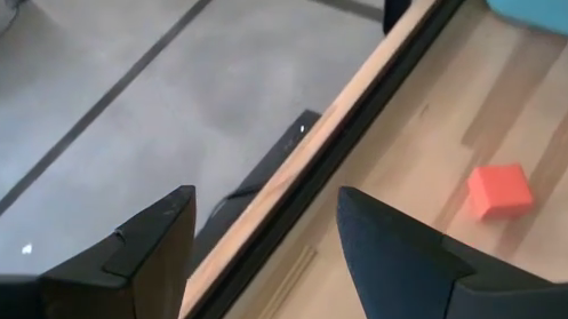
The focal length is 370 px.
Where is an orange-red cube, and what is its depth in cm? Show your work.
Pixel: (502, 199)
Opposite edges: (499, 166), (501, 218)
Size in pixels = √((501 − 499)² + (218 − 166)²) = 52 px
Physical size ≈ 3.8 cm
Depth = focal length × physical size / size in pixels = 370 × 3.8 / 52 = 27.0 cm
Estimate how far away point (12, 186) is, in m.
1.725
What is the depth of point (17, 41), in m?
2.342
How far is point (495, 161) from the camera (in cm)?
29.9
